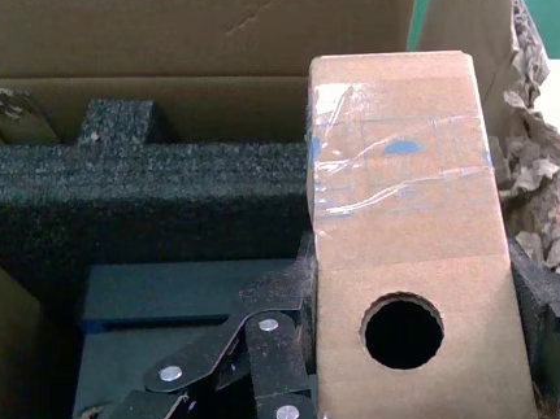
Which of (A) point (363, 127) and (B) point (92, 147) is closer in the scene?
(A) point (363, 127)

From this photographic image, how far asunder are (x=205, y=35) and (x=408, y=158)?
24.1 cm

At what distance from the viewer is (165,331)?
41.8 cm

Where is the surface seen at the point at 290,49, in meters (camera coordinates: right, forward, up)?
(0.008, 0.370, 0.101)

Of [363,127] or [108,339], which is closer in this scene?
[363,127]

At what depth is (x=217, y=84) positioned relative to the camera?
0.40 meters

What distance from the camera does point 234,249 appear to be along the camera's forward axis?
39.7cm

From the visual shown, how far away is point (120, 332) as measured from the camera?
0.42 meters

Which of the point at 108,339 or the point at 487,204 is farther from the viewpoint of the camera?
the point at 108,339

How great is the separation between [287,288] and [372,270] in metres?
0.02

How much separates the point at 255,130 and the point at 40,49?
0.462 feet

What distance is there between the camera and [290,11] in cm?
34.7

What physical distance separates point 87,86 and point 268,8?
13.4cm

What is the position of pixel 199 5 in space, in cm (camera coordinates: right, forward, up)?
(-4.4, 34.7, 11.7)

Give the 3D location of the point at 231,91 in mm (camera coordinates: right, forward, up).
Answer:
(-31, 400, 79)

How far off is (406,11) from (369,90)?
202 mm

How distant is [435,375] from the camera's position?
0.13 m

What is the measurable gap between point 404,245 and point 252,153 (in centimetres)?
22.6

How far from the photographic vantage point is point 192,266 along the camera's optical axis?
1.351 feet

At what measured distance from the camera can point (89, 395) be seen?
1.317 ft

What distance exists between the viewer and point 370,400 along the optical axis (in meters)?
0.13
